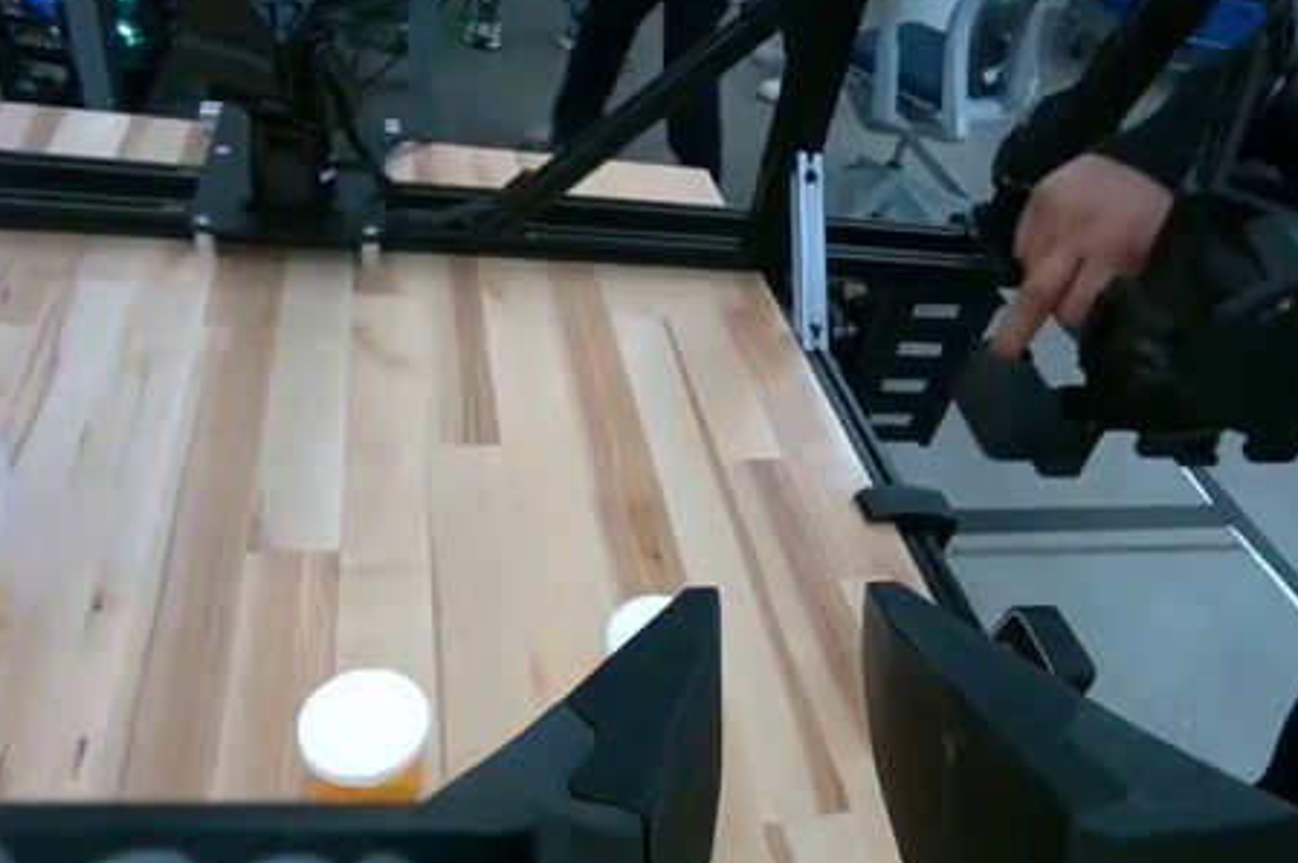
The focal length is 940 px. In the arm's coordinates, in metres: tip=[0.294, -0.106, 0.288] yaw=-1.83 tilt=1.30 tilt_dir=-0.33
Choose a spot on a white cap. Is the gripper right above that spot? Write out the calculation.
White cap: pixel (366, 716)
Spot straight below the gripper: below the picture
Gap right in the picture ≈ -0.090 m
Gap up in the picture ≈ 0.142 m
Picture right, in the arm's axes = (cos(yaw), sin(yaw)) = (cos(-1.83), sin(-1.83)) = (-0.256, -0.967)
Picture up, in the arm's axes = (-sin(yaw), cos(yaw)) = (0.967, -0.256)
Move = gap right × picture right + gap up × picture up = -0.090 × (-0.256, -0.967) + 0.142 × (0.967, -0.256) = (0.160, 0.051) m
New position = tip + move = (0.294, -0.106) + (0.160, 0.051) = (0.454, -0.055) m
Distance to move = √(0.160² + 0.051²) = 0.168 m
Lined up (within 0.02 m)? 0.168 ≥ 0.02, so no
